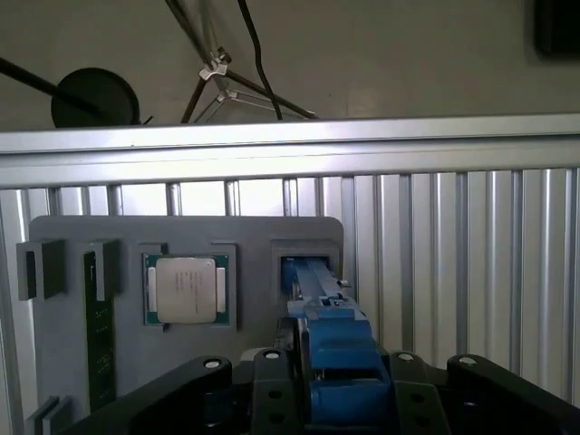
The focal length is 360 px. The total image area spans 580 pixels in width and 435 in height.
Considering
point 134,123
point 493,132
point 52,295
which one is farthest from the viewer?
point 134,123

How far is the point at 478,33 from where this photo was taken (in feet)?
3.42

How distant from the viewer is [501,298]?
0.837 ft

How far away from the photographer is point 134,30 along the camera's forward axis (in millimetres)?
1003

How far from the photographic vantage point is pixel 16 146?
23.5 centimetres

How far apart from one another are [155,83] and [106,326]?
0.94m

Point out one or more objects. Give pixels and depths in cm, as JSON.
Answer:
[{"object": "holder", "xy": [255, 246], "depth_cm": 23.6}, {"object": "disk", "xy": [326, 336], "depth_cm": 11.2}, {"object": "chip", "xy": [186, 290], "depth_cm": 22.7}, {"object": "memory strip", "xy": [98, 344], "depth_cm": 22.4}]

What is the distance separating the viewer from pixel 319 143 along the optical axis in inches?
9.65

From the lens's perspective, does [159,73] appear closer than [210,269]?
No

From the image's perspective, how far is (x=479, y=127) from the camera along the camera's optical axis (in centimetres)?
25.0

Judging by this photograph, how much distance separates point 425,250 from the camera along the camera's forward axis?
251mm

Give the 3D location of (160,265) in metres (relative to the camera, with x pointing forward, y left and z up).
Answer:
(0.226, 0.081, -0.027)

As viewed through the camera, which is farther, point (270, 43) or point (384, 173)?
point (270, 43)

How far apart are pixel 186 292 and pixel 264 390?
0.15m

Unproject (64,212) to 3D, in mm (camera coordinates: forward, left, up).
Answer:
(239, 151, 7)

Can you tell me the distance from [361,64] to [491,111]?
0.41 metres

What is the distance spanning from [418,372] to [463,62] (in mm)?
1173

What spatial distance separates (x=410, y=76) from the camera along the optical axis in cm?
103.8
